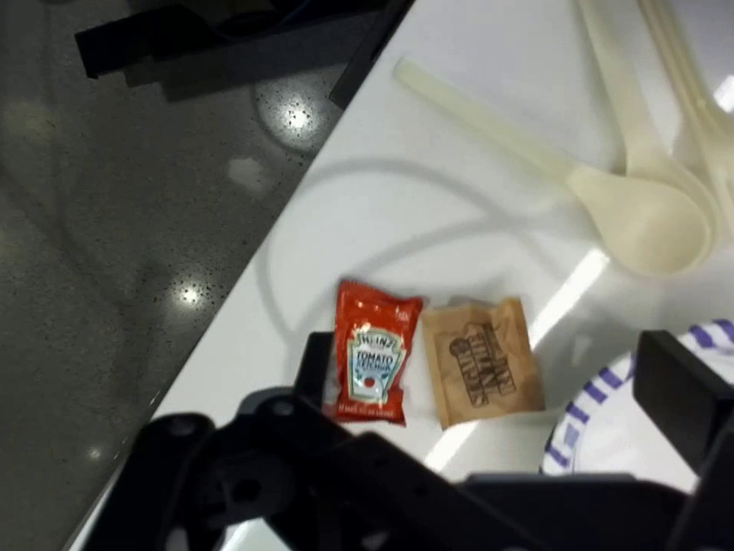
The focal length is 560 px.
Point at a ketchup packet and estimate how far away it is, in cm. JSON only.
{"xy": [375, 316], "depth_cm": 25.7}
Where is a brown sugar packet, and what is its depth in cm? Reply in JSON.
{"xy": [477, 345], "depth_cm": 25.1}
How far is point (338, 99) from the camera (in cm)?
105.3
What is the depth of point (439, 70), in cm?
23.2
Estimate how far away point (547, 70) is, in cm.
23.2
